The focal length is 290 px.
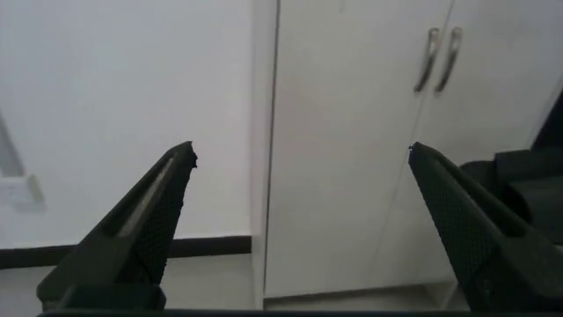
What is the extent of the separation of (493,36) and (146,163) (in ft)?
2.311

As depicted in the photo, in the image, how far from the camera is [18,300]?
665 mm

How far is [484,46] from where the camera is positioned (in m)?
0.418

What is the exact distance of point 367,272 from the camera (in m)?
0.633

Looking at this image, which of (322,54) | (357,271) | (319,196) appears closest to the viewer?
(322,54)

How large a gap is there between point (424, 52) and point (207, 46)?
0.411m

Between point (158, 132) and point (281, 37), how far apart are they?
1.338ft

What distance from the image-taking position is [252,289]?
744mm

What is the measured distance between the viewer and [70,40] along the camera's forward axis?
0.546 metres

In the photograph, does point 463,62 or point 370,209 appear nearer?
point 463,62

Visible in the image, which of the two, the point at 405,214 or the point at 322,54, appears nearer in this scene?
the point at 322,54

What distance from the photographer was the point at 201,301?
2.314 ft

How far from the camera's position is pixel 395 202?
1.722 ft

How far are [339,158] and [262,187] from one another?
13.1 cm

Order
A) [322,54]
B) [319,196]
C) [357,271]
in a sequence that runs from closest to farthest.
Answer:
[322,54], [319,196], [357,271]

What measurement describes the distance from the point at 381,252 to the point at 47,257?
815mm

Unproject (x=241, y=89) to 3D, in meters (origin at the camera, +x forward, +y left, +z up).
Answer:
(0.633, 0.085, 0.161)

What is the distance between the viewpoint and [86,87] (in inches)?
22.92

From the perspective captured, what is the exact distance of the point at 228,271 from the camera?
77.5 centimetres

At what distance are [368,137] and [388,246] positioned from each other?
0.273 metres

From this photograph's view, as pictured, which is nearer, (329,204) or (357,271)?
(329,204)

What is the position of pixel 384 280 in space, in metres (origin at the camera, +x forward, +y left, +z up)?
(0.663, -0.245, -0.277)

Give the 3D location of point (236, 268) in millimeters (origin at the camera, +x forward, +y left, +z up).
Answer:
(785, 121, -291)
